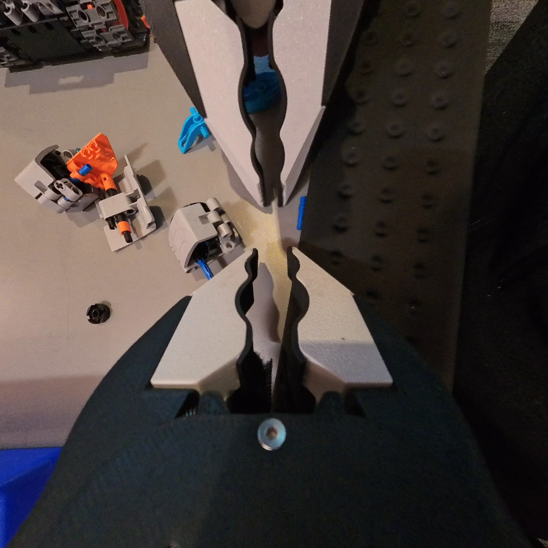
the worktop at pixel (59,281) depth estimate: 192 mm
point (322,210) depth estimate: 149 mm
point (525,229) depth estimate: 126 mm
point (120,220) depth estimate: 176 mm
point (543,205) depth estimate: 119 mm
point (19,495) depth estimate: 128 mm
depth to point (3,185): 212 mm
3D distance between point (543,205) and the worktop at pixel (59,281): 330 mm
